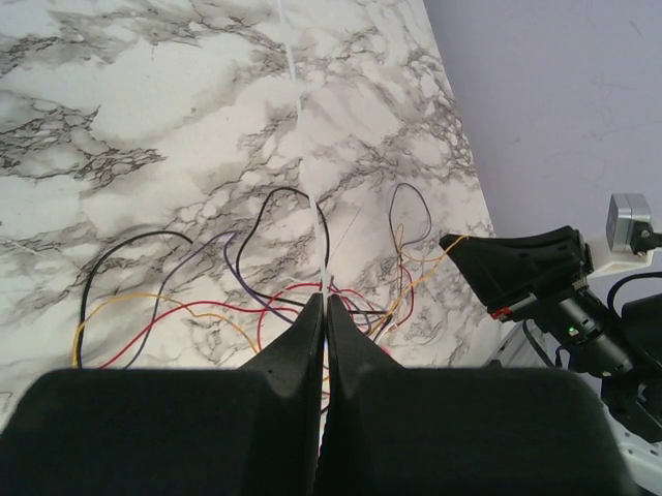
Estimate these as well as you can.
| thin white strip pixel | (293, 70) |
| sensor-to-spot at (239, 345) distance | 0.35 metres |
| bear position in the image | Not in view |
